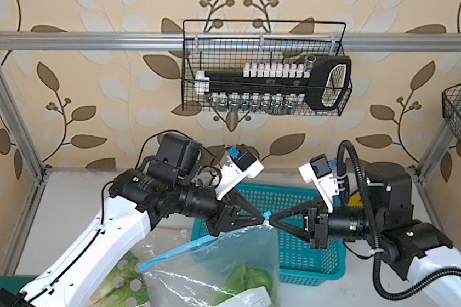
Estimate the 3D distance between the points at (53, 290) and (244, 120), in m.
0.80
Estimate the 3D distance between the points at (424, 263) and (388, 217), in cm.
9.0
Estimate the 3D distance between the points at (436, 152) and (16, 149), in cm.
122.5
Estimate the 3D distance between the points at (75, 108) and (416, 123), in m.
0.94
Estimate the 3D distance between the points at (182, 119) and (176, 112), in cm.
2.4
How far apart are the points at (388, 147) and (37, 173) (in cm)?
107.2
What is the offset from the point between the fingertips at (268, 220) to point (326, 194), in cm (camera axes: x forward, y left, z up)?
-5.5, -8.6, 4.3
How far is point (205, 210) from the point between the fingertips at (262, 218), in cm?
11.9
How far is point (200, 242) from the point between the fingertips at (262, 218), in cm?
12.4
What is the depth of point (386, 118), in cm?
111.3
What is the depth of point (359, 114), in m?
1.08
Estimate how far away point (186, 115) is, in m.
1.12
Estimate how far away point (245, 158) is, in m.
0.64
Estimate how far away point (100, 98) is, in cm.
107.2
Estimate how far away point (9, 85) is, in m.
1.05
